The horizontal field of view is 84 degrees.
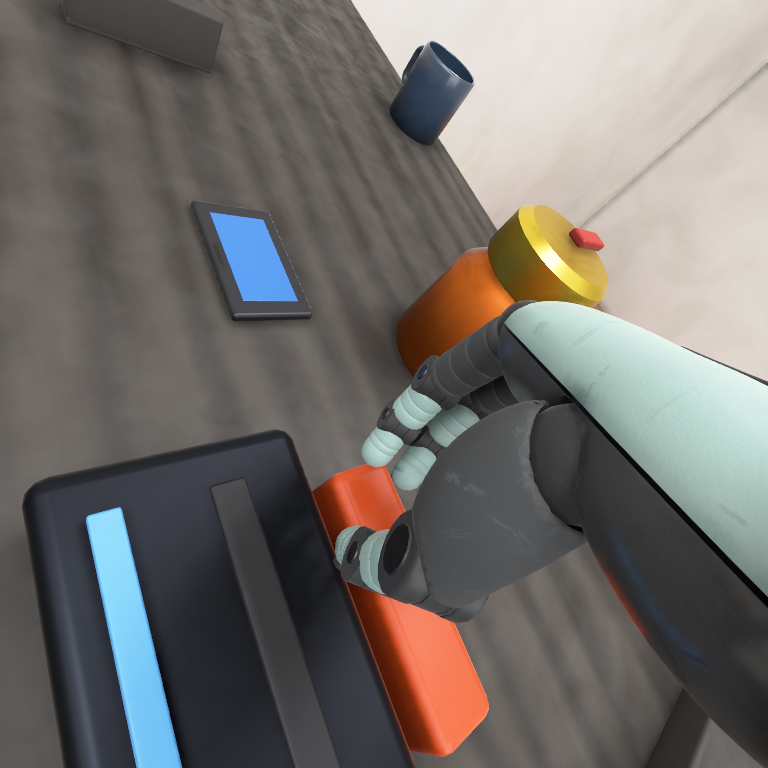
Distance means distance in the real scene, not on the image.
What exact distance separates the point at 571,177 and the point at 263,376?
266.7 cm

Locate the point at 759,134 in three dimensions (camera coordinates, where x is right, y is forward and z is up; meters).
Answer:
(1.993, 2.265, 1.324)

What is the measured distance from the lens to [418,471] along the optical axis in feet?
0.59

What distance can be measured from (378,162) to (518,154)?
71.85 inches

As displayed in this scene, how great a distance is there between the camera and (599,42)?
1.65m

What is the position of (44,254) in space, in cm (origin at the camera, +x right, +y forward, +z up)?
(-19.9, 25.0, 7.6)

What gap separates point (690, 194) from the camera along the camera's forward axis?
2.52 m

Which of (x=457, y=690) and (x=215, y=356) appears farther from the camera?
(x=215, y=356)

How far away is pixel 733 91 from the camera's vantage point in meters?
2.31

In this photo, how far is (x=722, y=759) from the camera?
335 mm

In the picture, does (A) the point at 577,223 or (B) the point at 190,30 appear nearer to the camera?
(B) the point at 190,30

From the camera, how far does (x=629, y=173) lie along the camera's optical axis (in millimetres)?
2635

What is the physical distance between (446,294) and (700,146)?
120.15 inches

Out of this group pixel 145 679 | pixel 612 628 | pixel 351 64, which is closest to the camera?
pixel 145 679

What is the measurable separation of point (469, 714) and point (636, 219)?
10.632ft

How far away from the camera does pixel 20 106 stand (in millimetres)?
292

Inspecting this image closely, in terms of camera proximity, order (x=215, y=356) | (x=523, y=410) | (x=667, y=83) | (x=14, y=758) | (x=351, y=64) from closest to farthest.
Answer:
1. (x=523, y=410)
2. (x=14, y=758)
3. (x=215, y=356)
4. (x=351, y=64)
5. (x=667, y=83)

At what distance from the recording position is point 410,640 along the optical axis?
178 millimetres

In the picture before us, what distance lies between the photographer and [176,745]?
0.401 ft

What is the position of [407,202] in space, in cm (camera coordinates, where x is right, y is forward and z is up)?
(2.9, 52.9, 22.5)

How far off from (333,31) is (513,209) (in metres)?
2.00

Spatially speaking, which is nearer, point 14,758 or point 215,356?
point 14,758

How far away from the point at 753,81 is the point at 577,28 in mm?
1470
